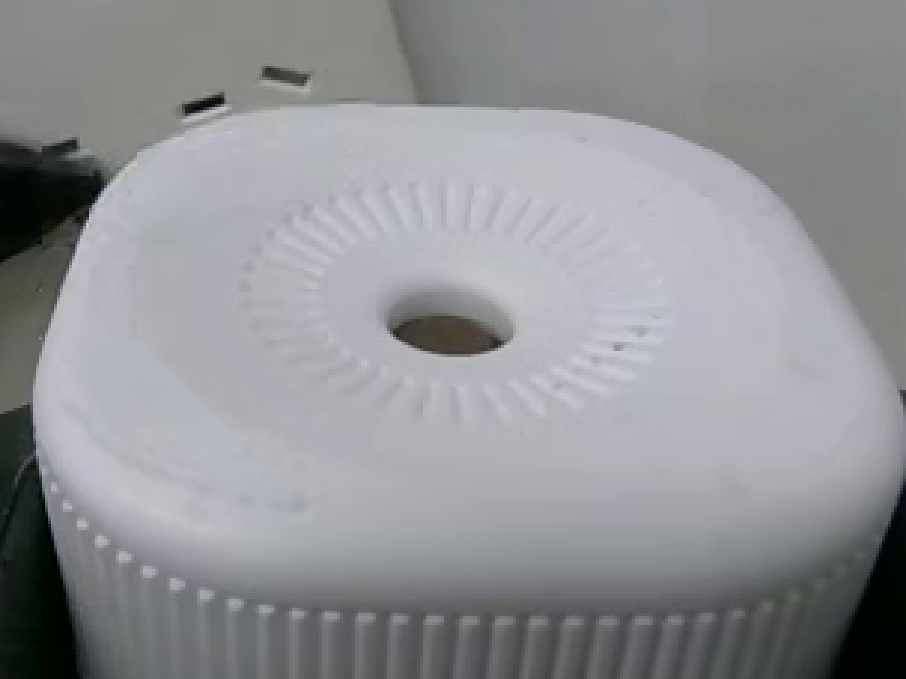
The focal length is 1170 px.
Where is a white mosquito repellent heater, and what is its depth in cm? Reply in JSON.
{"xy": [469, 439], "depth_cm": 6.8}
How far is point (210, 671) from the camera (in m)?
0.067
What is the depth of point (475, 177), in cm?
9.8
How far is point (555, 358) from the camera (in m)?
0.077
